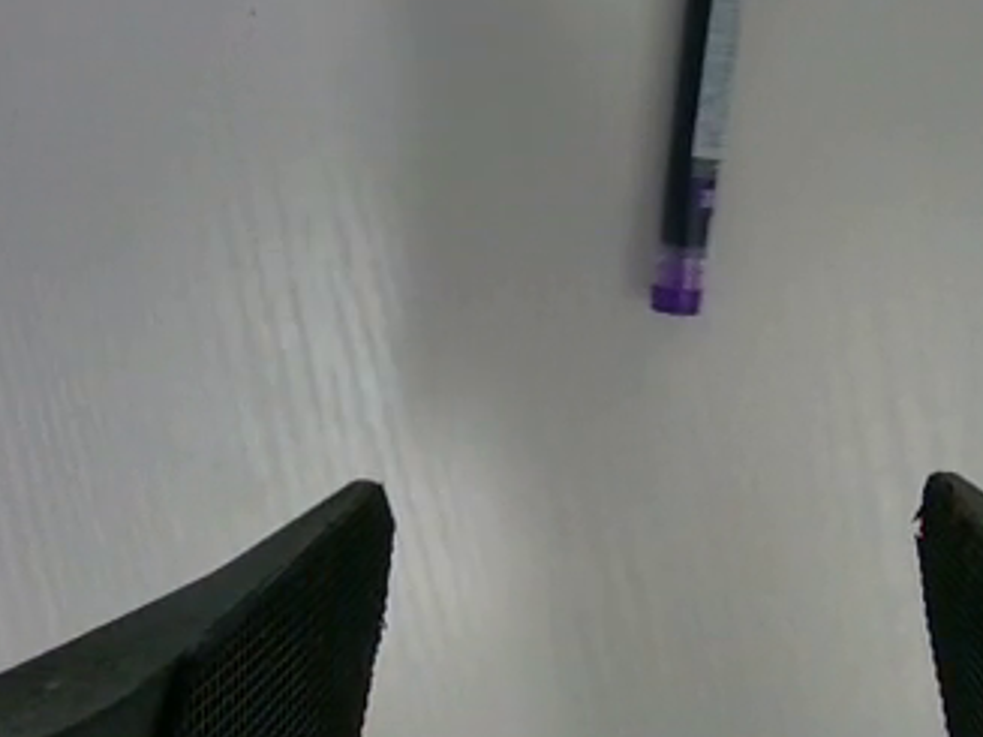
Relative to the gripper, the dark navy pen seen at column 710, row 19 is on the right.
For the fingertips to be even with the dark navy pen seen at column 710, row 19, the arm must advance 0.093 m.
